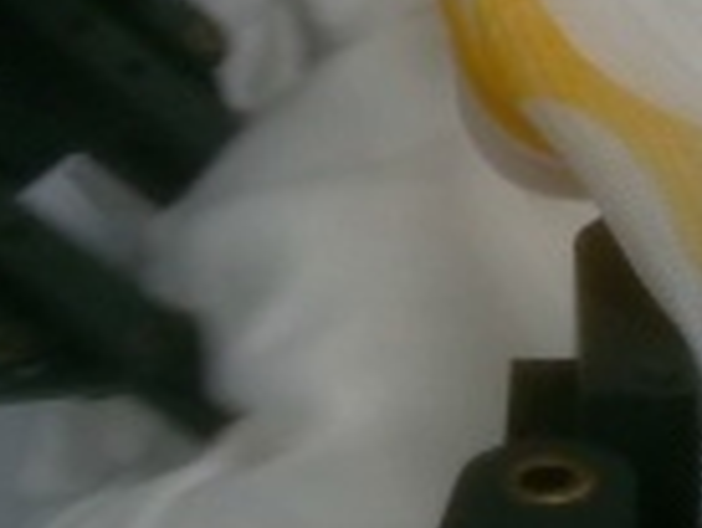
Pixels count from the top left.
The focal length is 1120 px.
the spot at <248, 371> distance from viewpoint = 177 mm
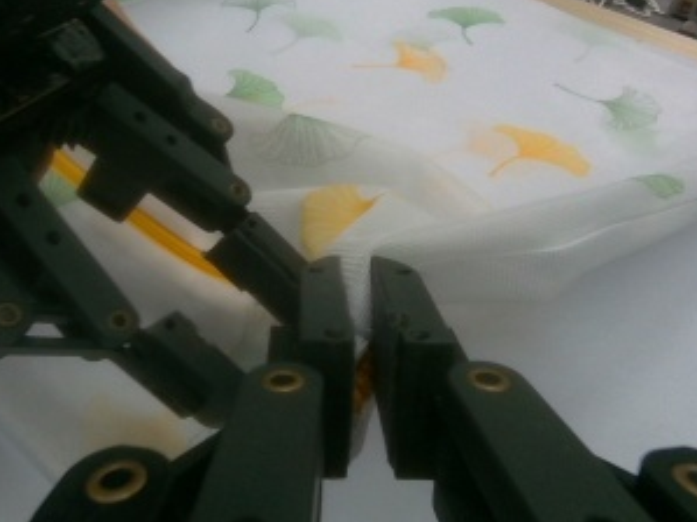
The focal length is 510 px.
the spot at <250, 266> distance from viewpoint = 158 mm
